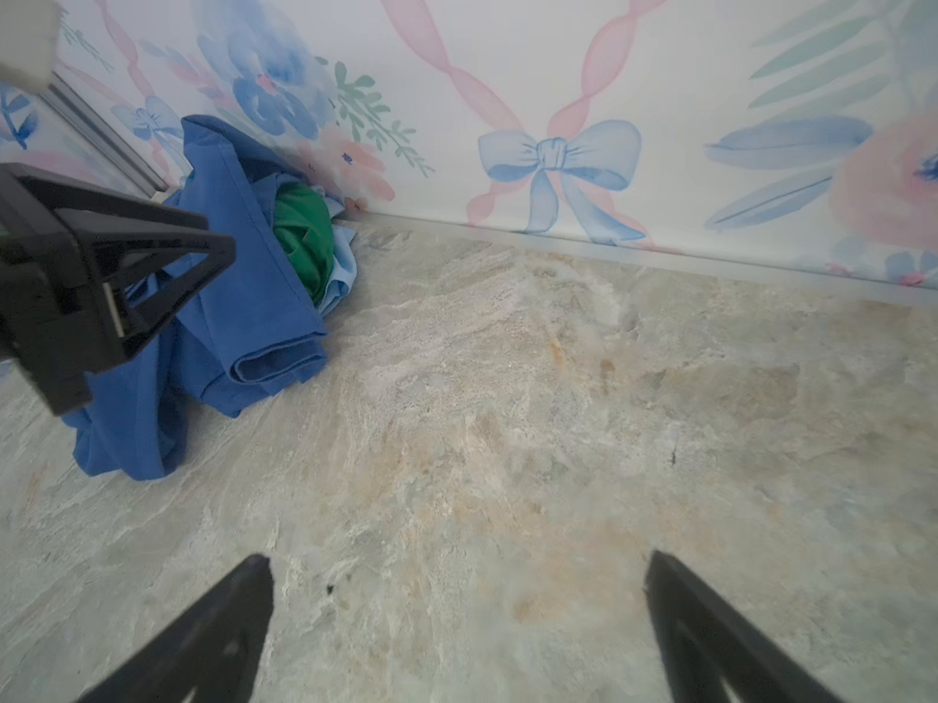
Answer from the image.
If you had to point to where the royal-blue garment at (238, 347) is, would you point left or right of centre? left
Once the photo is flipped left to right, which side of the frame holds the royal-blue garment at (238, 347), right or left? right
